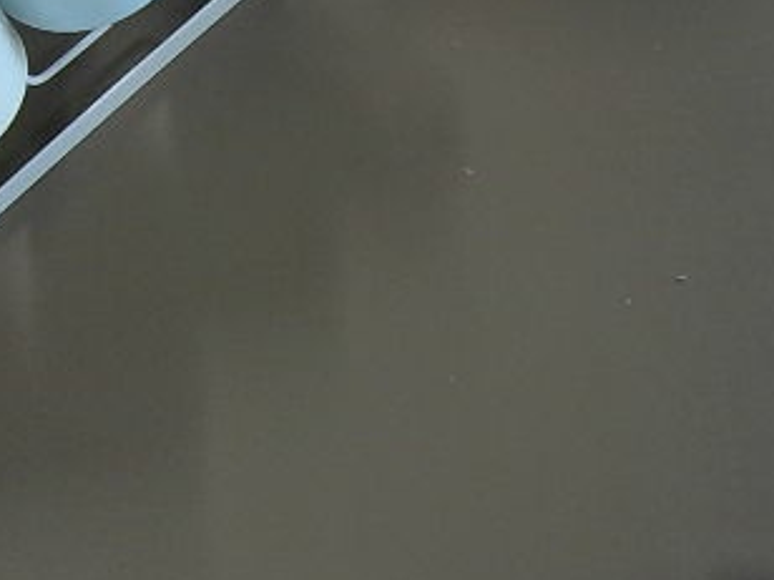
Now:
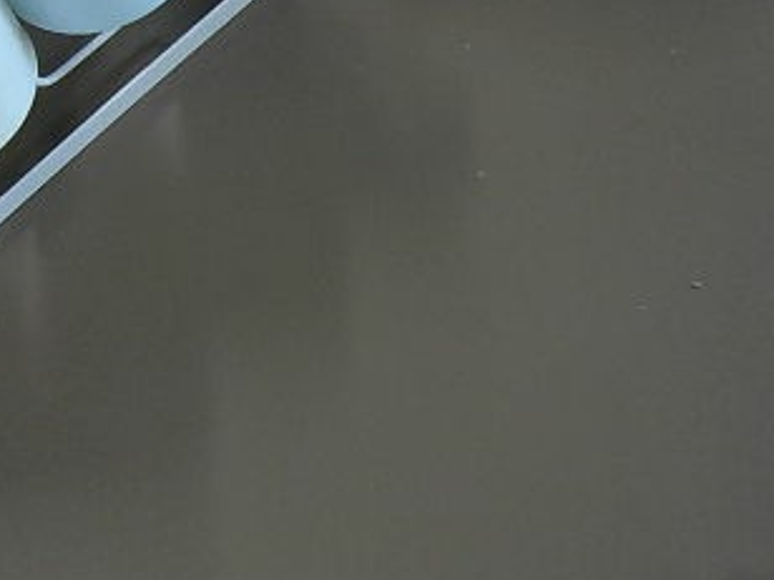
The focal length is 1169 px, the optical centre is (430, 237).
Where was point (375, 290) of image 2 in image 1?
[364, 285]
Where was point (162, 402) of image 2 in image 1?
[153, 398]
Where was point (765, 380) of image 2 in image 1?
[750, 372]
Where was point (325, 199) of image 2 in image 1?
[314, 196]
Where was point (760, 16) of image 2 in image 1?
[743, 12]
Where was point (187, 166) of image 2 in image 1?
[177, 164]
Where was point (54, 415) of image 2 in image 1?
[45, 411]
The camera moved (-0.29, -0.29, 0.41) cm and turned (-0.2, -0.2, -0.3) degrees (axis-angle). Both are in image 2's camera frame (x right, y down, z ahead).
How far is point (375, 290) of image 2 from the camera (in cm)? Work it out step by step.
In image 1: (364, 285)
Lens distortion: small
Corrected for the turn = (364, 285) rotated by (0.2, 0.2, 0.3) degrees = (368, 281)
Disparity in y = 281 - 290 = -9 px, too small to triangulate
Estimated depth ≈ 43.9 cm
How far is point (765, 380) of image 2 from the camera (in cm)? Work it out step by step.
In image 1: (750, 372)
Lens distortion: small
Corrected for the turn = (750, 372) rotated by (0.2, 0.2, 0.3) degrees = (754, 370)
Disparity in x = 754 - 765 = -11 px
Pixels from centre = 754 - 430 = 324 px
Depth = (focal length * move right - pixels from centre * move ahead) / disparity = (1169 * (-0.29) - 324 * 0.41) / (-11) = (-339.01 - 132.84) / (-11) = -471.85 / (-11) = 42.9 cm
